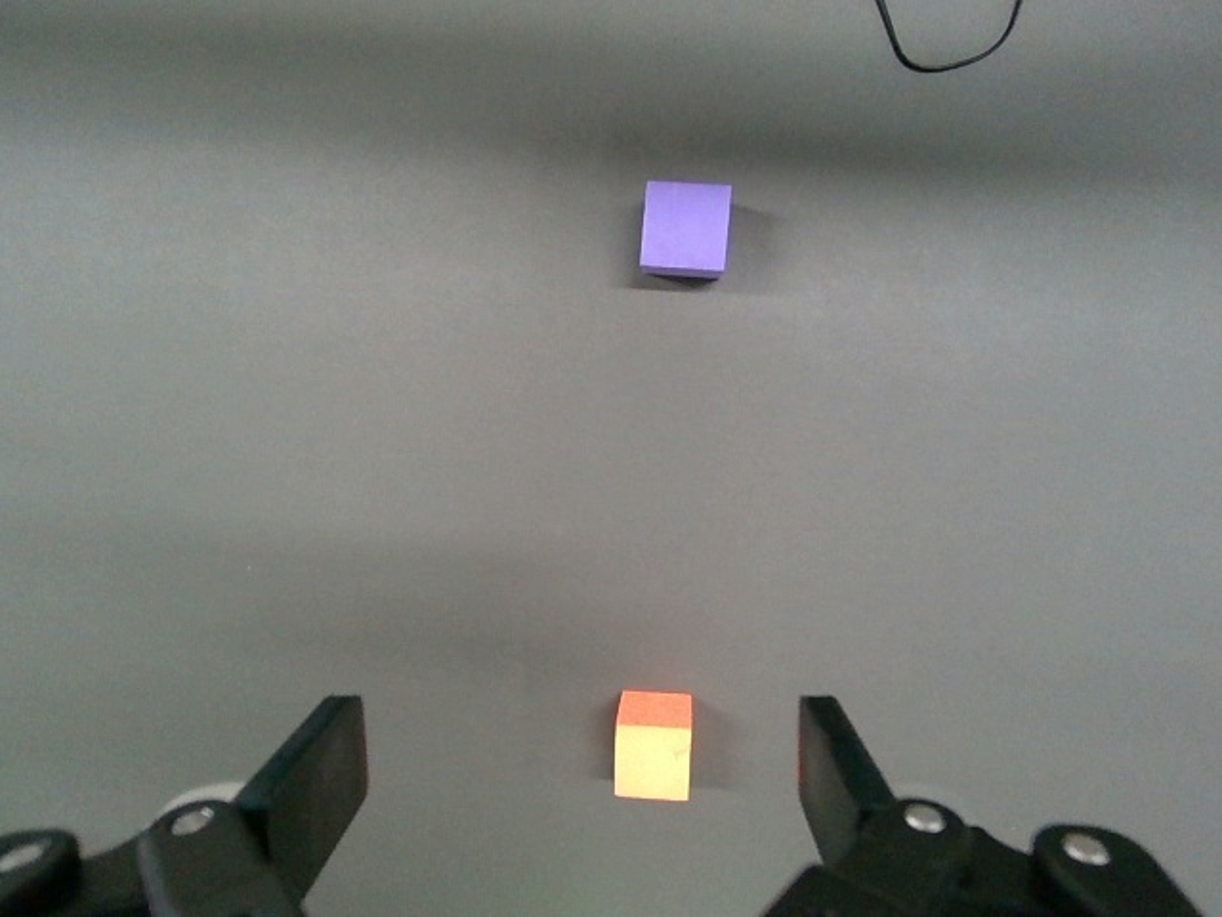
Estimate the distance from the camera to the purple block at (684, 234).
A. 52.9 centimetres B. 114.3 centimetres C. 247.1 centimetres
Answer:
A. 52.9 centimetres
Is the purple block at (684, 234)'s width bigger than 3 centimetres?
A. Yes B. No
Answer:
A. Yes
